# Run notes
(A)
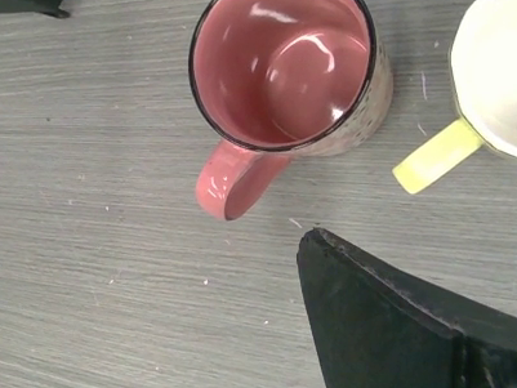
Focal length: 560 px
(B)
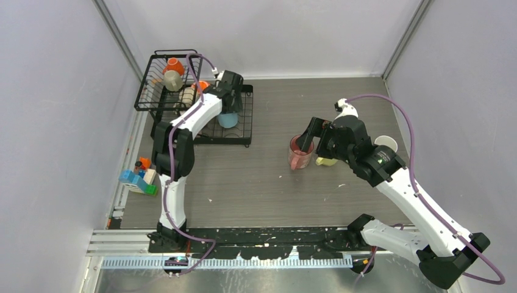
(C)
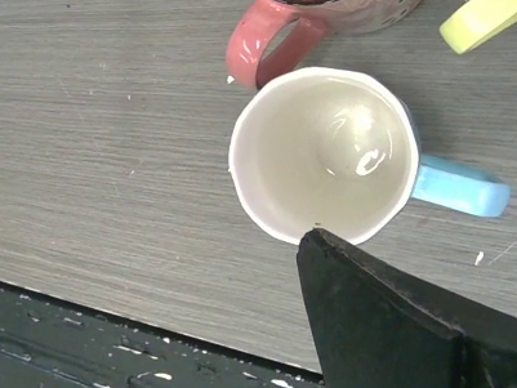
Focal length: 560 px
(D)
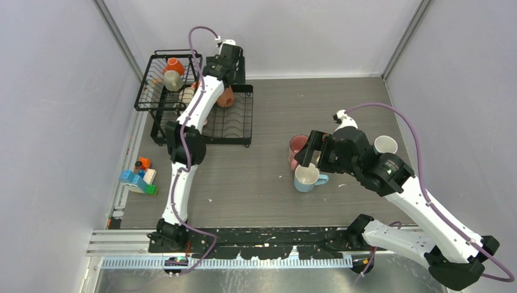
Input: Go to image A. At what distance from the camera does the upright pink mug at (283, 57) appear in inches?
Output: The camera is 14.5 inches from the upright pink mug at (283, 57).
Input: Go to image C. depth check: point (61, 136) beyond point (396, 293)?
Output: Yes.
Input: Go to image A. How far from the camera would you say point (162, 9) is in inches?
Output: Its depth is about 15.7 inches.
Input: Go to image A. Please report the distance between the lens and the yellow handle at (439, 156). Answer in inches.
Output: Around 10.2 inches.
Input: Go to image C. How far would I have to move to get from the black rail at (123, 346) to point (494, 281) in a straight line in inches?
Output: 10.4 inches or so.
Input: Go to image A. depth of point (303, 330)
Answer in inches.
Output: The camera is 15.0 inches from point (303, 330).
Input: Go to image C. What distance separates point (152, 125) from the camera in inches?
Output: I'd say 15.9 inches.
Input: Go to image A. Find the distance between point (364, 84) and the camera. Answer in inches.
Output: The camera is 9.7 inches from point (364, 84).
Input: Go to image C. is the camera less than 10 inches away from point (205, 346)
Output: No.
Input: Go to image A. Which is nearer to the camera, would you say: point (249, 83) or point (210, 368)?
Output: Point (249, 83) is nearer.
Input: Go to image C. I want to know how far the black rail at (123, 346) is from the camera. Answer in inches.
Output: It's about 17.2 inches away.
